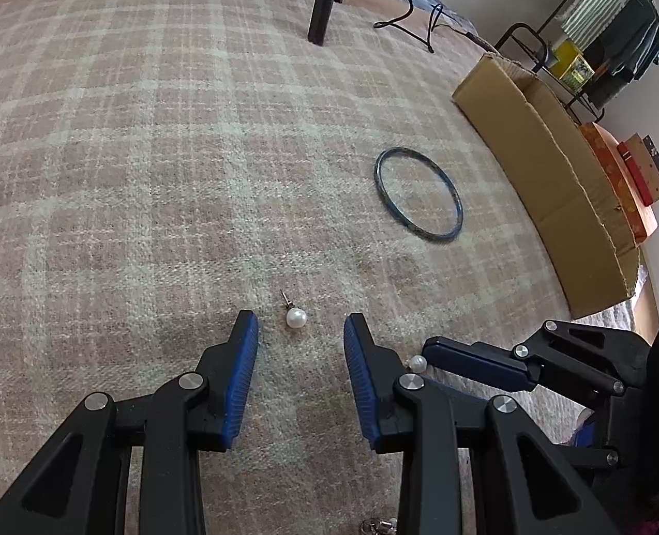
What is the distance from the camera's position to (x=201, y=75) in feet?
0.525

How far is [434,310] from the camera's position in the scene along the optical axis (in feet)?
0.535

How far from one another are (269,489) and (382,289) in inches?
4.13

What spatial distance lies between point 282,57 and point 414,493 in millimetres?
251

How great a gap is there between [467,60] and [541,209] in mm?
274

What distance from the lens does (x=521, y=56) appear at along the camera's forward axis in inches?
64.07

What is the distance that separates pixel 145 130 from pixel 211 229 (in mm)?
68

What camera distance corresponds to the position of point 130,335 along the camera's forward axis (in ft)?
0.335

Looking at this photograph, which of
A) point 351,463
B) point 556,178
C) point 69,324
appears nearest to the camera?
point 69,324

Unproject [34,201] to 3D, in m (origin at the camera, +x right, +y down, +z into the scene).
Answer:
(-0.134, -0.027, 0.096)

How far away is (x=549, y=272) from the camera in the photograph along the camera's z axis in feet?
0.749

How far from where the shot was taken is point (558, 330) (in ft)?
0.440

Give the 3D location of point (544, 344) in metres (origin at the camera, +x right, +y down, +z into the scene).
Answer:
(0.109, 0.041, 0.131)

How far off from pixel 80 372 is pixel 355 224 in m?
0.143

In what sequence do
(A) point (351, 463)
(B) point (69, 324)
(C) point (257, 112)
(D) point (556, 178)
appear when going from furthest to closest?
(D) point (556, 178) → (C) point (257, 112) → (A) point (351, 463) → (B) point (69, 324)

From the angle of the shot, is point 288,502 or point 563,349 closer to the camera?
point 288,502

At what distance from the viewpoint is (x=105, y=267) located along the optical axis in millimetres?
105

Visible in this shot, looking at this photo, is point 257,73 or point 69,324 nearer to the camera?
point 69,324

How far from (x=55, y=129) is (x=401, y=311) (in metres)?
0.206

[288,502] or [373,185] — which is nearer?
[288,502]

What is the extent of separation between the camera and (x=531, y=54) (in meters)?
1.283

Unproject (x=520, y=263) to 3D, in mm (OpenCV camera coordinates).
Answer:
(145, 0, 211)

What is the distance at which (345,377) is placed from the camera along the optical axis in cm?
13.2
